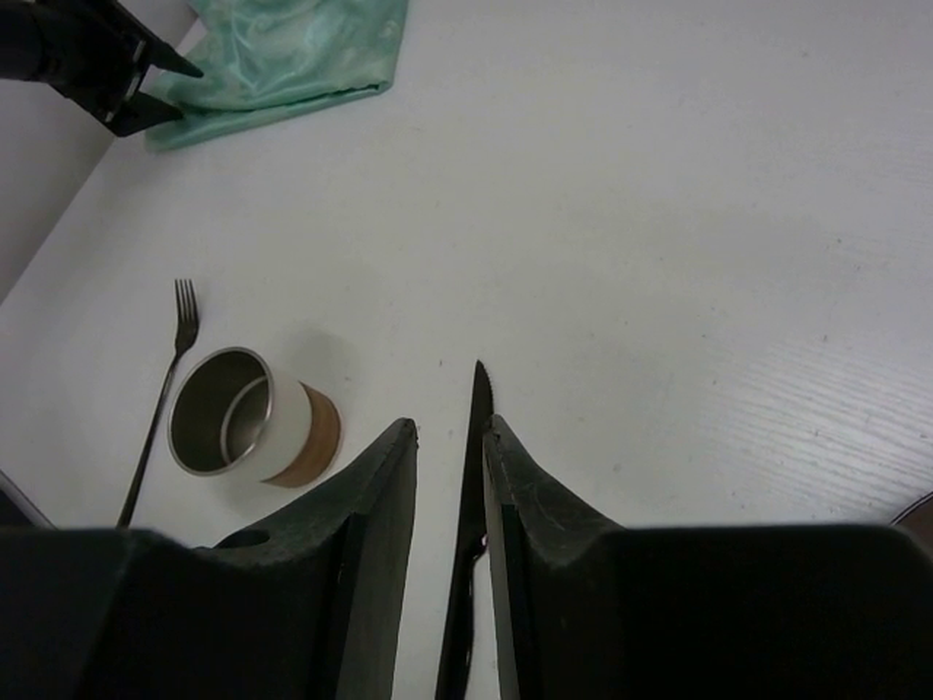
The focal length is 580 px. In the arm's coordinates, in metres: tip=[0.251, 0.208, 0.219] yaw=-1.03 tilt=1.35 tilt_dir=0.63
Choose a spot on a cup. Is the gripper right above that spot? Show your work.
Cup: pixel (241, 397)
Going straight down, the gripper lands at: (594, 536)
Error right in the picture ≈ -0.211 m
Error up in the picture ≈ 0.094 m
Picture right, in the arm's axes = (cos(yaw), sin(yaw)) = (cos(-1.03), sin(-1.03)) = (0.515, -0.857)
Picture up, in the arm's axes = (-sin(yaw), cos(yaw)) = (0.857, 0.515)
Move = error right · picture right + error up · picture up = -0.211 · (0.515, -0.857) + 0.094 · (0.857, 0.515) = (-0.028, 0.229) m
Goal = tip + move = (0.251, 0.208) + (-0.028, 0.229) = (0.223, 0.437) m
Distance to move = √((-0.028)² + 0.229²) = 0.231 m
Lined up (within 0.02 m)? 0.231 ≥ 0.02, so no
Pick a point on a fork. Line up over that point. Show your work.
Fork: pixel (185, 334)
Going straight down, the gripper lands at: (594, 536)
Error right in the picture ≈ -0.324 m
Error up in the picture ≈ 0.184 m
Picture right, in the arm's axes = (cos(yaw), sin(yaw)) = (cos(-1.03), sin(-1.03)) = (0.515, -0.857)
Picture up, in the arm's axes = (-sin(yaw), cos(yaw)) = (0.857, 0.515)
Move = error right · picture right + error up · picture up = -0.324 · (0.515, -0.857) + 0.184 · (0.857, 0.515) = (-0.009, 0.372) m
Goal = tip + move = (0.251, 0.208) + (-0.009, 0.372) = (0.242, 0.580) m
Distance to move = √((-0.009)² + 0.372²) = 0.372 m
Already lined up (within 0.02 m)? 0.372 ≥ 0.02, so no
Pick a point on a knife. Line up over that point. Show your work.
Knife: pixel (471, 525)
Going straight down, the gripper lands at: (594, 536)
Error right in the picture ≈ -0.070 m
Error up in the picture ≈ 0.011 m
Picture right, in the arm's axes = (cos(yaw), sin(yaw)) = (cos(-1.03), sin(-1.03)) = (0.515, -0.857)
Picture up, in the arm's axes = (-sin(yaw), cos(yaw)) = (0.857, 0.515)
Move = error right · picture right + error up · picture up = -0.070 · (0.515, -0.857) + 0.011 · (0.857, 0.515) = (-0.027, 0.066) m
Goal = tip + move = (0.251, 0.208) + (-0.027, 0.066) = (0.224, 0.274) m
Distance to move = √((-0.027)² + 0.066²) = 0.071 m
Already lined up (within 0.02 m)? 0.071 ≥ 0.02, so no
